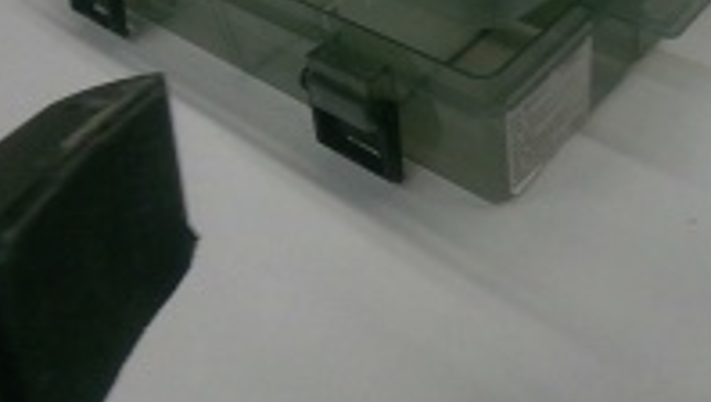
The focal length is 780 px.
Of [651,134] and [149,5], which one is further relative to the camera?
[149,5]

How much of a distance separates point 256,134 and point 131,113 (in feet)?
0.451

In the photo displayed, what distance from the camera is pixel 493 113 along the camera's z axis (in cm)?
16.1

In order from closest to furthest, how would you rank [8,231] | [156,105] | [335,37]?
[8,231]
[156,105]
[335,37]

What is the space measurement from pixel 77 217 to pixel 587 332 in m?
0.114

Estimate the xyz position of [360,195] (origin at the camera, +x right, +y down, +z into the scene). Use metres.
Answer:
(0.002, -0.002, 0.198)

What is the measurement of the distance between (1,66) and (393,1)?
15.2 cm

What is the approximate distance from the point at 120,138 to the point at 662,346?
4.59 inches

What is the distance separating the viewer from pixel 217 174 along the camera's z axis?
21.3 cm

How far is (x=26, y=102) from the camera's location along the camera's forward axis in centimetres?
25.1

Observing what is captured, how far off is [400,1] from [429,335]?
7.4 cm

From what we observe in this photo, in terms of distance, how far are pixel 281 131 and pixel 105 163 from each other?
14.2 centimetres

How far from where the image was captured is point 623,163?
187 millimetres

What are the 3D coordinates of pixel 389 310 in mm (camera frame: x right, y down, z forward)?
(8, 23, 173)

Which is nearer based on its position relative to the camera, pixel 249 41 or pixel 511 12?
pixel 511 12

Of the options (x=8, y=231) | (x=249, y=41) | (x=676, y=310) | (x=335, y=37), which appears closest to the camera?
(x=8, y=231)

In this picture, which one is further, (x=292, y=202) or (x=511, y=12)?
(x=292, y=202)

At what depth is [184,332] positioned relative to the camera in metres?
0.181

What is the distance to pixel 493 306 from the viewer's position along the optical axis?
16.8cm

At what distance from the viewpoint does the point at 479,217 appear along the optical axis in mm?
185

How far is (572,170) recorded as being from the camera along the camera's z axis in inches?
7.46

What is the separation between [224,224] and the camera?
200 mm

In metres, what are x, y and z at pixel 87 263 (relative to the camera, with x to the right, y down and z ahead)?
(-0.024, 0.006, 0.077)
